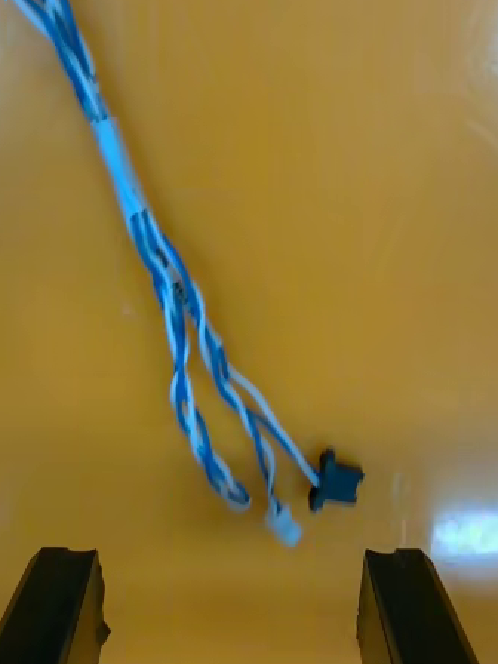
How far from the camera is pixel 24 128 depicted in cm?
11.0

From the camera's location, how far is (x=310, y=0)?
10.3 cm

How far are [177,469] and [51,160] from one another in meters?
0.074

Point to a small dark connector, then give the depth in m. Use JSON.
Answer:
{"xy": [334, 479], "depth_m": 0.139}

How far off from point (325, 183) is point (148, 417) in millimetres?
64

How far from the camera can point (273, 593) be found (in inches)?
6.02

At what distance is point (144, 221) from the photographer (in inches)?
4.50

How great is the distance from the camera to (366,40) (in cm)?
10.6

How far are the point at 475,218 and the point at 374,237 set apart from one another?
0.021 m

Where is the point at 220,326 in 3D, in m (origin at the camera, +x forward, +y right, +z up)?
(0.126, -0.006, 0.001)

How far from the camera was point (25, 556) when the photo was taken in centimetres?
14.7

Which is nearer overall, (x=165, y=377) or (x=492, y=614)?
(x=165, y=377)

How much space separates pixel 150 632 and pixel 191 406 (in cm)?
6.7

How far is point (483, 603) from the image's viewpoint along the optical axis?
156 mm

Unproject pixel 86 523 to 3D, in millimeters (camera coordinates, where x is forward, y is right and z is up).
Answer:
(144, -39, -46)

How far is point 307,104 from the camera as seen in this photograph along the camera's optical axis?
11.0 cm

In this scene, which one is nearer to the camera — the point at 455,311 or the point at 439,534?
the point at 455,311

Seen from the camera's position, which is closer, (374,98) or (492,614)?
(374,98)
